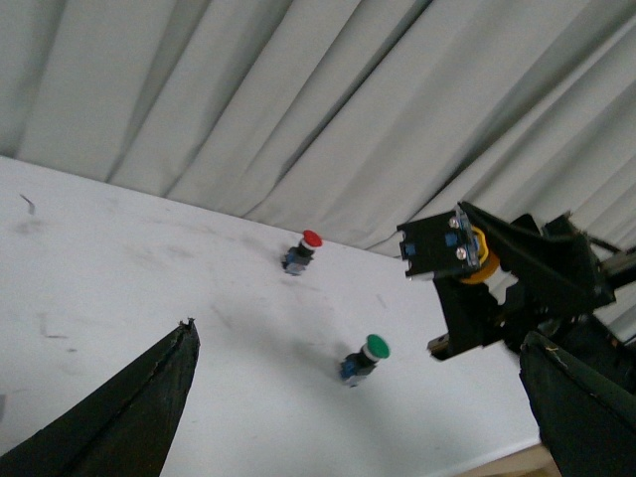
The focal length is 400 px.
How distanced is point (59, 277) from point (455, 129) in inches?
26.10

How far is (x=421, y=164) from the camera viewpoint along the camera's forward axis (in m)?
0.77

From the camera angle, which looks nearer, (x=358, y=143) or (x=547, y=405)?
(x=547, y=405)

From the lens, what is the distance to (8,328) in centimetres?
34.6

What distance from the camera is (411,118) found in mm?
690

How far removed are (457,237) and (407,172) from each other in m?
0.59

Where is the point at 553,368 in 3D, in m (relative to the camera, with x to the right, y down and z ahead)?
(0.052, 0.027, 0.086)

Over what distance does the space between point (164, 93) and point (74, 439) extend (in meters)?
0.50

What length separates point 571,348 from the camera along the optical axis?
271 millimetres

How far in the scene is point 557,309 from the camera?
0.791ft

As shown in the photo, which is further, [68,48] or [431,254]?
[68,48]

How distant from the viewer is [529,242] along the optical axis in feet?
0.82

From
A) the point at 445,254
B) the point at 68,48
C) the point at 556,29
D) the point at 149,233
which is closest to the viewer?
the point at 445,254

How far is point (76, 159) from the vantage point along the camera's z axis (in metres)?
0.52

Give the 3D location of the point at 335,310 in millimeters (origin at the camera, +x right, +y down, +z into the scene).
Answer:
(28, 112, 671)

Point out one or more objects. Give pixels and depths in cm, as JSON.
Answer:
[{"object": "red-capped button", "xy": [303, 248], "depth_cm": 65.3}, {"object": "held yellow button", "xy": [466, 252], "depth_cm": 19.8}]

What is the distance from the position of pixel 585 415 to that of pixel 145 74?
1.705 ft

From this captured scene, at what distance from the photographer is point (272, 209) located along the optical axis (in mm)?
718
